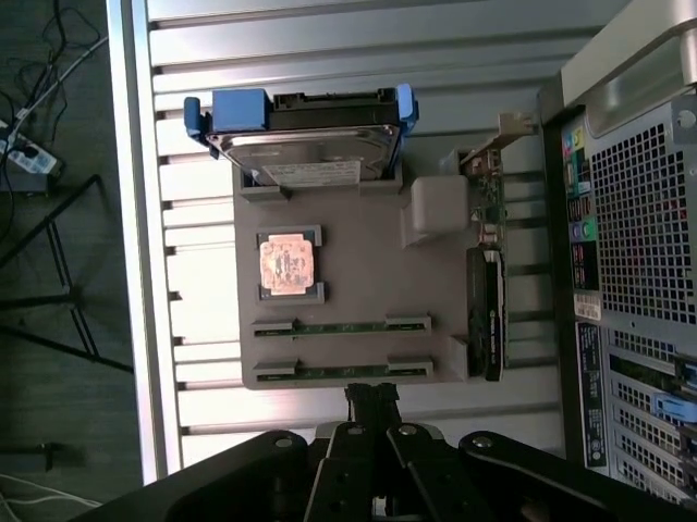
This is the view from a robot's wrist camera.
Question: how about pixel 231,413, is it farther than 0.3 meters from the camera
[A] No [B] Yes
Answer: B

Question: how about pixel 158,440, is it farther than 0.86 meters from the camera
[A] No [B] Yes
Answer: A

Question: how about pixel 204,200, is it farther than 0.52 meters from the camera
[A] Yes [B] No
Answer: B

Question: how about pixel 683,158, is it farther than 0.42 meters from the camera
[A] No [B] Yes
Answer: A

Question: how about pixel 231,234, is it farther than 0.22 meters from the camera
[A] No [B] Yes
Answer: B

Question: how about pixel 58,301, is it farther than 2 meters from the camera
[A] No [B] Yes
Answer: A

